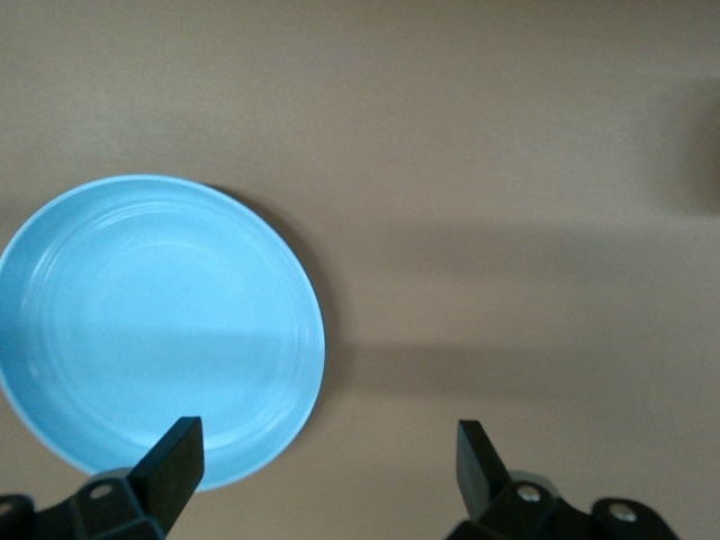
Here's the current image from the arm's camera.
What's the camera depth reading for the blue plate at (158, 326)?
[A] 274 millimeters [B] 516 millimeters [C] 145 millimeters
A
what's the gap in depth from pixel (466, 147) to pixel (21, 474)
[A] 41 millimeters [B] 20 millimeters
A
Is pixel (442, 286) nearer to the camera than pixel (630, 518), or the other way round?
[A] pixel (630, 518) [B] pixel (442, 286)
A
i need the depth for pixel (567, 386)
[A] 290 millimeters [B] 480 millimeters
A
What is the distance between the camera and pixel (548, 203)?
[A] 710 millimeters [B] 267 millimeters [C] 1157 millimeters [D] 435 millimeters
B
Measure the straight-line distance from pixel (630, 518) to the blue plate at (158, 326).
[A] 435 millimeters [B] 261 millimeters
B
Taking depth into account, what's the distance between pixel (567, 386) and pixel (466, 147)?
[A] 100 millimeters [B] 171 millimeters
B
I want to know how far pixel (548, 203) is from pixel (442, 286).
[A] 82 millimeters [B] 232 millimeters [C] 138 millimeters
A
